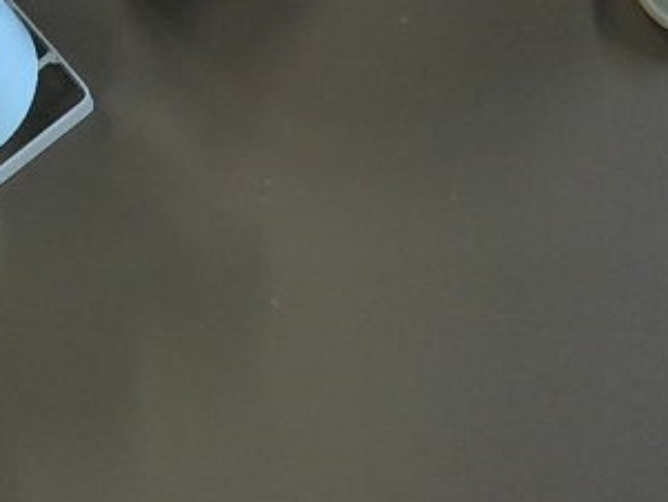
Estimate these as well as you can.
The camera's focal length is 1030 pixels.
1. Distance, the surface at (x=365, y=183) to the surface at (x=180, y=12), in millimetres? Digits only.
112
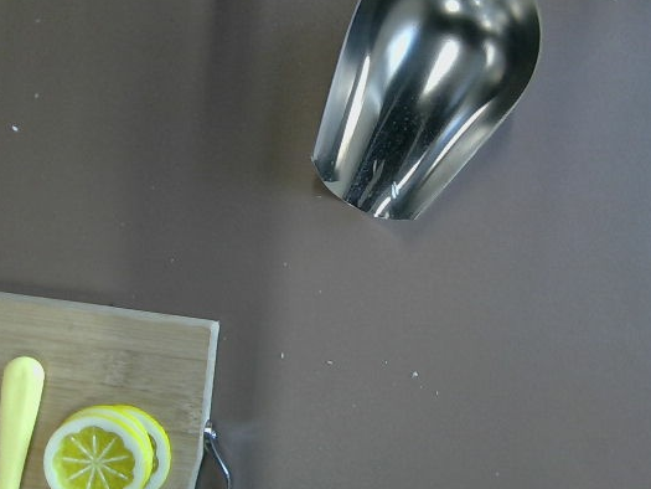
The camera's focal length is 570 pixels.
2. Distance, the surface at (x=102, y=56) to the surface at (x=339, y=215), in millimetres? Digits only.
166
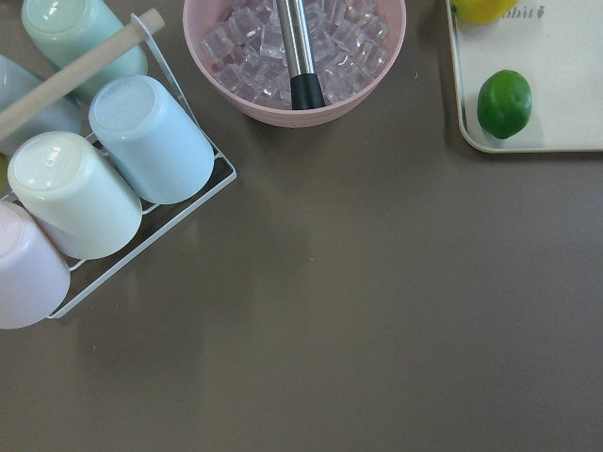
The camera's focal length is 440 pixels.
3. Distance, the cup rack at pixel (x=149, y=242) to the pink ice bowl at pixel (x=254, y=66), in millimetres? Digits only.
202
